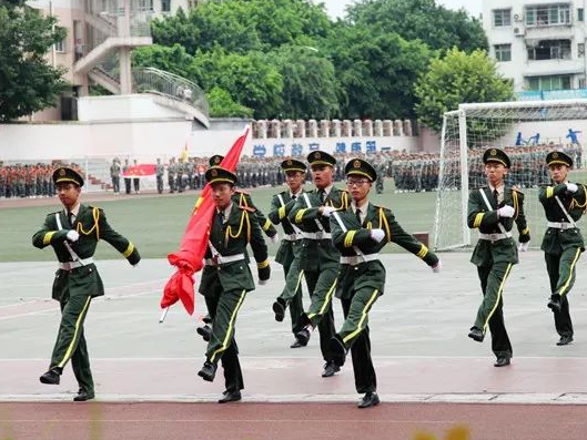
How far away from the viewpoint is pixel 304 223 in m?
13.8

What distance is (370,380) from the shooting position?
35.9ft

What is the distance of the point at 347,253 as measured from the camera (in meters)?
11.4

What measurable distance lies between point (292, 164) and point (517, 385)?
14.1ft

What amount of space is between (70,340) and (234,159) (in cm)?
212

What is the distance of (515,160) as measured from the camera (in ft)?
130

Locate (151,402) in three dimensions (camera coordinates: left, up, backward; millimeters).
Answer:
(1068, -1377, -11465)

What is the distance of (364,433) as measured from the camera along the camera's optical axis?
9906mm

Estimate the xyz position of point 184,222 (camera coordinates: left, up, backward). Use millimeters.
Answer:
(2780, -57, -39076)

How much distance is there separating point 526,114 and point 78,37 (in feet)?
141

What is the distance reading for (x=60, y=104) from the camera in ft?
238

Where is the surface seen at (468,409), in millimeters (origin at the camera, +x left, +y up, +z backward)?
(-1230, -1331, -10745)

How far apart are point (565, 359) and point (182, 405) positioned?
3616mm

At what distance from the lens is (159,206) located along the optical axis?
161 ft

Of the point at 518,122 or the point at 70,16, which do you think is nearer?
the point at 518,122

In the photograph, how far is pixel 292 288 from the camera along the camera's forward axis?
14.9 meters

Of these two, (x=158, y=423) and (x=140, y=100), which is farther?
(x=140, y=100)

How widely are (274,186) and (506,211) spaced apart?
55.4 metres

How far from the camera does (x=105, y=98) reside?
69236 mm

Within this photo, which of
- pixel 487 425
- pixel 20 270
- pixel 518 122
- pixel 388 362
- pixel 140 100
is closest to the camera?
pixel 487 425

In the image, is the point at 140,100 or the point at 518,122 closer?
the point at 518,122

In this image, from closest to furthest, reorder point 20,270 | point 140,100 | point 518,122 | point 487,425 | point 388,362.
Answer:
1. point 487,425
2. point 388,362
3. point 20,270
4. point 518,122
5. point 140,100

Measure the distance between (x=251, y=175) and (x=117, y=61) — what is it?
995 cm
